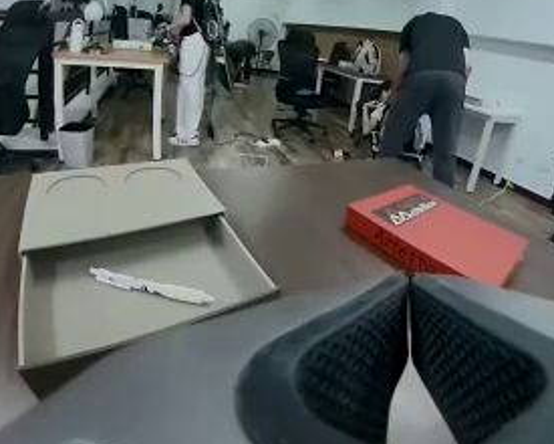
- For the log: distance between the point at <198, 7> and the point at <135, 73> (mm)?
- Somewhere around 2699 millimetres.
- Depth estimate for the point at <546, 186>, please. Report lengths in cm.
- I'd say 197.7 centimetres.
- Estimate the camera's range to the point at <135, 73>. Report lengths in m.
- Roughly 4.374 metres.
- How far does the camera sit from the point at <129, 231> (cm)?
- Estimated at 36.4 centimetres.
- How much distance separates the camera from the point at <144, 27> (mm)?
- Looks like 3687 millimetres.
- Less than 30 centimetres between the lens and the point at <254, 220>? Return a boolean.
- false
